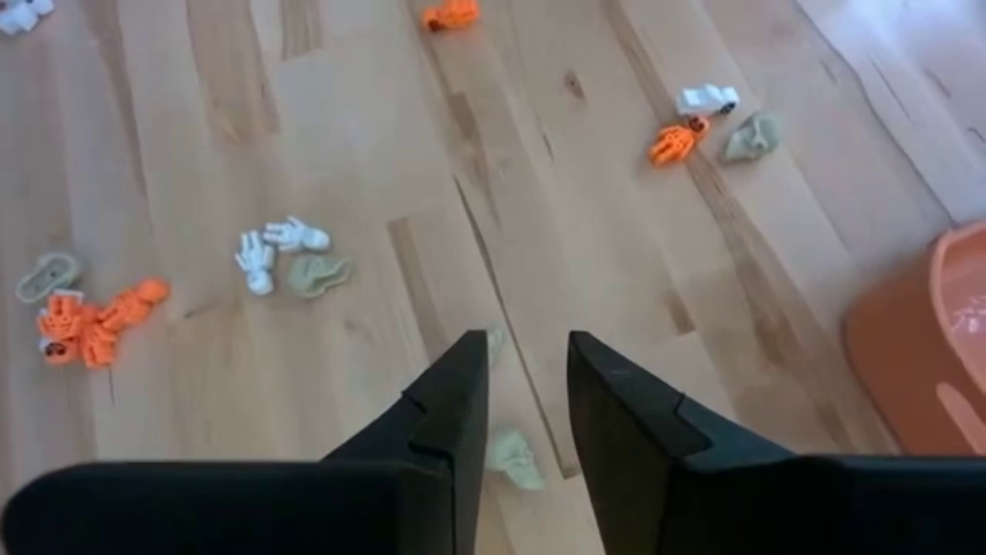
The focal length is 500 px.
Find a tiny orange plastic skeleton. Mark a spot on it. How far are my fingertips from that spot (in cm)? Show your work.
Where the fingertips would meet: at (536, 359), depth ≈ 10.9 cm
Tiny orange plastic skeleton: at (680, 137), depth ≈ 26.3 cm
Ahead = object depth − fingertip depth = 26.3 − 10.9 = 15.4 cm
Right of the fingertips ≈ 9.1 cm
Down from the fingertips ≈ -9.1 cm
Distance = √(ahead² + right² + down²) = √(15.4² + 9.1² + (-9.1)²) = 20.1 cm
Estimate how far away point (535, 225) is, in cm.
26.8
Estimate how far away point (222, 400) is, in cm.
25.6
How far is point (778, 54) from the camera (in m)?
0.284
